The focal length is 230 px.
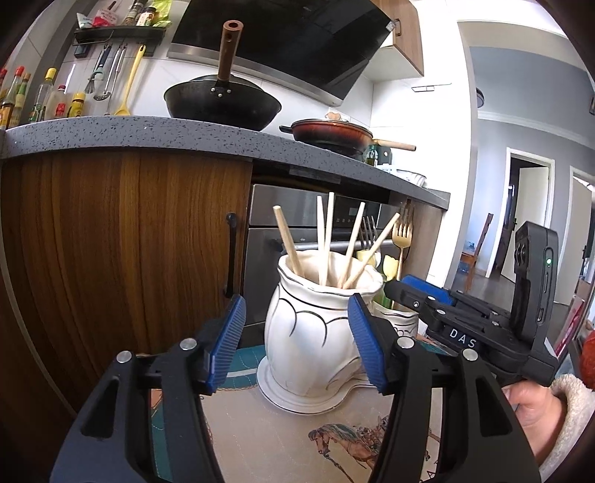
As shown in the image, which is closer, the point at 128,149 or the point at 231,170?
the point at 128,149

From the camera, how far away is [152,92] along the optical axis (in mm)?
592

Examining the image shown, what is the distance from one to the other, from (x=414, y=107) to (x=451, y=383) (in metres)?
1.423

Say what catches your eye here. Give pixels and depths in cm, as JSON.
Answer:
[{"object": "white ceramic holder", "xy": [315, 334], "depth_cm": 15.1}, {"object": "grey countertop", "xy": [148, 130], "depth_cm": 22.7}, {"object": "steel fork", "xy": [367, 230], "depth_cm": 60.8}, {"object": "small table", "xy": [260, 438], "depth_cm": 14.9}, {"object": "gold fork", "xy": [403, 237], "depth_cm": 27.5}, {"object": "white saucer", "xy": [282, 398], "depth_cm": 18.4}]

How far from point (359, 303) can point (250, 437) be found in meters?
0.166

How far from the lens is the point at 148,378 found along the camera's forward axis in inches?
2.43

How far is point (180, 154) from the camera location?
287mm

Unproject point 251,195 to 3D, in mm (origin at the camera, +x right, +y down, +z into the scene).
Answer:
(-74, -83, 382)

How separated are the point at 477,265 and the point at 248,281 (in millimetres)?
3679

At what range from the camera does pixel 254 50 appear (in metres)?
0.673

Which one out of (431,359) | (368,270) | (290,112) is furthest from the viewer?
(290,112)

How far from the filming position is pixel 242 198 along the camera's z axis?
0.371m

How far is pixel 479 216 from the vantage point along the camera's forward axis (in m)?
2.583

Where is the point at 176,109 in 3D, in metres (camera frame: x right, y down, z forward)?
(-0.312, -0.354, 0.470)

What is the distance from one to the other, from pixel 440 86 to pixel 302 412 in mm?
1475

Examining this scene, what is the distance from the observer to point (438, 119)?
917 mm

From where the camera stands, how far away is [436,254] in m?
1.028

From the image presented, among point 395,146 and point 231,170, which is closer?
point 231,170
